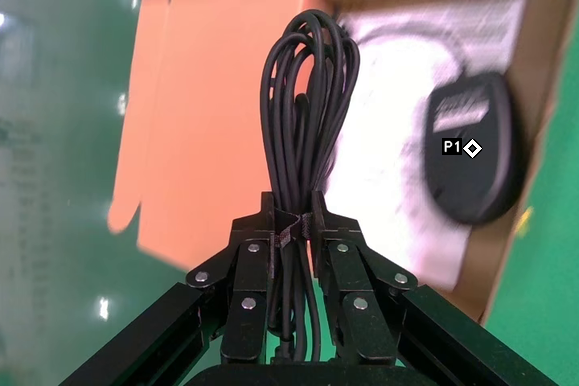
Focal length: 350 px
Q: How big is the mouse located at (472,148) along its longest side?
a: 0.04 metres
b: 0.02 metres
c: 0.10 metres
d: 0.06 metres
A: c
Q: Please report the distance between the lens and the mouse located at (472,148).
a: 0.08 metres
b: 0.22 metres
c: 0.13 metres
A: b
